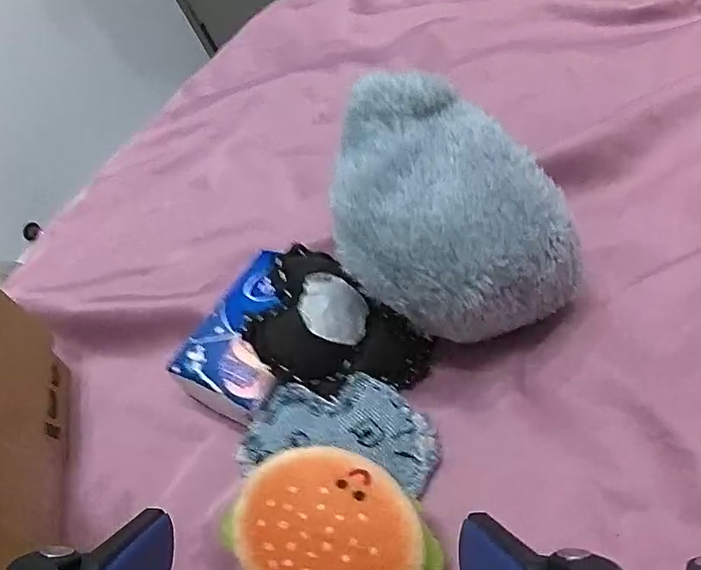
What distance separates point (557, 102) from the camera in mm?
Its depth is about 304 mm.

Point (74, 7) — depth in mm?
I'd estimate 1307 mm.

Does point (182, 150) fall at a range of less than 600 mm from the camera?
Yep.

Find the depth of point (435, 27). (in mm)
I'd estimate 393 mm.

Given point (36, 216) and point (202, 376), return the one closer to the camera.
Point (202, 376) is the nearer one.

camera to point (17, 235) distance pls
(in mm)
1319 mm or so.

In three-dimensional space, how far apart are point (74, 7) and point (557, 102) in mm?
About 1369 mm, straight-line.

